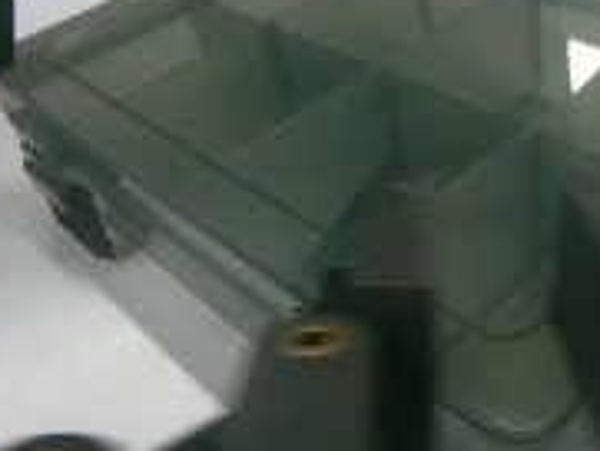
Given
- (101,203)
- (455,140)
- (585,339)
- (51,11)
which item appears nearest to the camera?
(585,339)

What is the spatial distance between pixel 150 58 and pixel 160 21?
0.012m

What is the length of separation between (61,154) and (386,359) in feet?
0.474

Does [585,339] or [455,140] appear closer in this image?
[585,339]

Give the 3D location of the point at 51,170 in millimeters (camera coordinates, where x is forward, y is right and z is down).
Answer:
(207, -64, -14)

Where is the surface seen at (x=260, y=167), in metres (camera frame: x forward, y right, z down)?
(0.172, -0.008, -0.013)

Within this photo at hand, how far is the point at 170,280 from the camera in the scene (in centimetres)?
20.7

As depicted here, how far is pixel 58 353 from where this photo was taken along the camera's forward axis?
0.644ft

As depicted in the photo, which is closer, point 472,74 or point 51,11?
point 472,74

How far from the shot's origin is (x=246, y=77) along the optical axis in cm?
21.9

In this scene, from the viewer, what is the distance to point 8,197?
0.257m

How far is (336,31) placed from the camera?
232mm

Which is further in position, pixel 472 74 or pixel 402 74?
pixel 472 74

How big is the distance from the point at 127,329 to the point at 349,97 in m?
0.082

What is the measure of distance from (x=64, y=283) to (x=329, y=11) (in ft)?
0.366

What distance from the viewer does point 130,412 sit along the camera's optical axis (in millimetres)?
175

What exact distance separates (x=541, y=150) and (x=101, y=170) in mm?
106

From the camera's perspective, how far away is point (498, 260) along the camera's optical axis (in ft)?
0.526

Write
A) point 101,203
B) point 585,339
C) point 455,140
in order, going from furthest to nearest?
point 101,203 → point 455,140 → point 585,339

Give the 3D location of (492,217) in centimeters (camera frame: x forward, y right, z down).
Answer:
(15.3, 4.2, -0.2)

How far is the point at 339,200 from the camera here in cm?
19.0

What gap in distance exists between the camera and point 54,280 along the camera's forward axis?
0.718ft

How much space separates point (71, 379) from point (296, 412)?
138 mm
